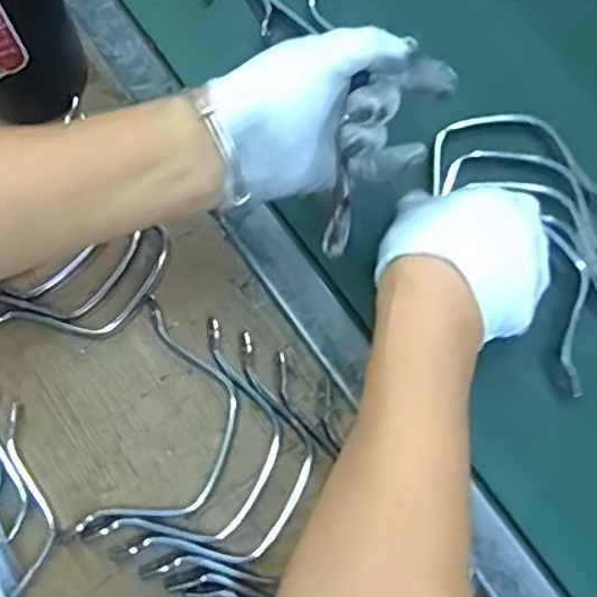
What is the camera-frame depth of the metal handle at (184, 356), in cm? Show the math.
Edge pixels: (155, 301), (80, 536)
Real size parallel to the image plane ~ 14.5 cm
Size in the image = sqrt((155 - 80)**2 + (536 - 301)**2) = 247 px
Focal length ~ 700 px
Distance = focal length * real size / size in the image = 700 * 14.5 / 247 = 41.1 cm
